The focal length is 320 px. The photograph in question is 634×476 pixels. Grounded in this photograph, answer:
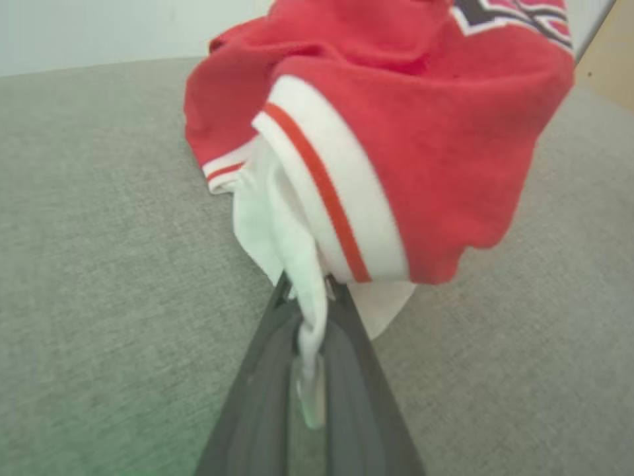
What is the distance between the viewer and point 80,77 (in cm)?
21.7

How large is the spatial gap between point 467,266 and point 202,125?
140 mm

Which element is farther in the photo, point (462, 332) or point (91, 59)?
point (91, 59)

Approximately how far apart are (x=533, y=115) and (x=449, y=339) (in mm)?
82

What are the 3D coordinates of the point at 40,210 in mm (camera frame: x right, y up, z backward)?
(-112, 11, -121)

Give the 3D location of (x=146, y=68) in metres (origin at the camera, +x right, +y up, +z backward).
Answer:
(-0.134, 0.134, -0.246)

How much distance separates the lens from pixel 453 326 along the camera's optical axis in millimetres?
128

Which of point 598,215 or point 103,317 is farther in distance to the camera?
point 598,215

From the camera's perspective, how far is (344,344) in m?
0.070

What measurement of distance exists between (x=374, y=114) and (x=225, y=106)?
0.085 m

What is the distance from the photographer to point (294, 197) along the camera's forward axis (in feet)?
0.277

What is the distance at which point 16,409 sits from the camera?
3.04 inches

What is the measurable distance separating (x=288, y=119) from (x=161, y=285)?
7.4 cm

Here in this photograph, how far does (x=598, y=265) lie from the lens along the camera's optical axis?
6.96 inches

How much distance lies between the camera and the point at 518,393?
0.116m

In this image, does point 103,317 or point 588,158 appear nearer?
point 103,317

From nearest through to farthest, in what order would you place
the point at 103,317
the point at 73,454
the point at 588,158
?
the point at 73,454
the point at 103,317
the point at 588,158

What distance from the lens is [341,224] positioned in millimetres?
78

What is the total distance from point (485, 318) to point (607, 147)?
0.963 ft

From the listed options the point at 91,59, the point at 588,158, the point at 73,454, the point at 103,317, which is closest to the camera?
the point at 73,454

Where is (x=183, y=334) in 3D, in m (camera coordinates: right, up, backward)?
(-0.044, -0.032, -0.101)

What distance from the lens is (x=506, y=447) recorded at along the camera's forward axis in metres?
0.103
